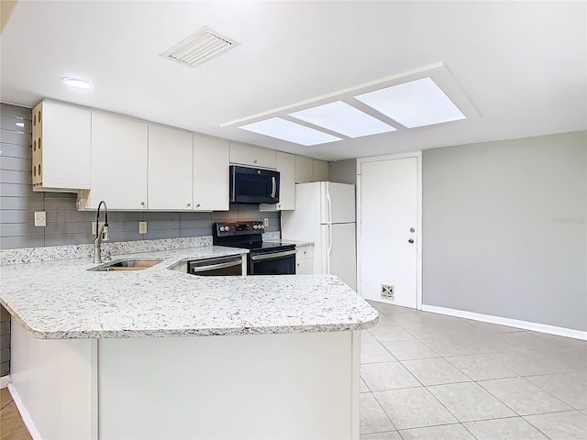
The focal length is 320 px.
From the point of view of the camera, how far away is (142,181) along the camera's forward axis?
110 inches

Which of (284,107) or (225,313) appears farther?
(284,107)

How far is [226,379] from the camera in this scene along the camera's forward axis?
1.21m

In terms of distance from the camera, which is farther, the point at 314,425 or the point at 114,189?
the point at 114,189

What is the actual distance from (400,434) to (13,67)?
3.07 meters

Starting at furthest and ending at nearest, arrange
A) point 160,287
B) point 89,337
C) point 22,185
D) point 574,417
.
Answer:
point 22,185 → point 574,417 → point 160,287 → point 89,337

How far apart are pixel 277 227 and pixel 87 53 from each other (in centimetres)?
326

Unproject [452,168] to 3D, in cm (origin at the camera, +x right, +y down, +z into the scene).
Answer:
(197, -64, 392)

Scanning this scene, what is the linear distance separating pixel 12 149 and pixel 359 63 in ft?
8.39

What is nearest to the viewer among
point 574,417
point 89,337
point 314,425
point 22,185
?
point 89,337

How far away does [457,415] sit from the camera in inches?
78.9

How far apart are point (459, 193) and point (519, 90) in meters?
1.91

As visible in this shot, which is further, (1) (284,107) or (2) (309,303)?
(1) (284,107)

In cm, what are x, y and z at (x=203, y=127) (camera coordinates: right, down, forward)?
(-87, -89, 305)

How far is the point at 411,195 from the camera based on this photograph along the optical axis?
4.25 meters

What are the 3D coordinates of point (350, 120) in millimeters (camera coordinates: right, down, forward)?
(506, -878, 2795)

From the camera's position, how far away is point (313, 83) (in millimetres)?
2035

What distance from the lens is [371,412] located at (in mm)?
2049

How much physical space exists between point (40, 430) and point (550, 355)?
3.82 m

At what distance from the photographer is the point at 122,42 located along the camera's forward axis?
154 centimetres

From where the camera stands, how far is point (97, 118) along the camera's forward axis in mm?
2512

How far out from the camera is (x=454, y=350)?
2939mm

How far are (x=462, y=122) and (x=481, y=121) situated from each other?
170mm
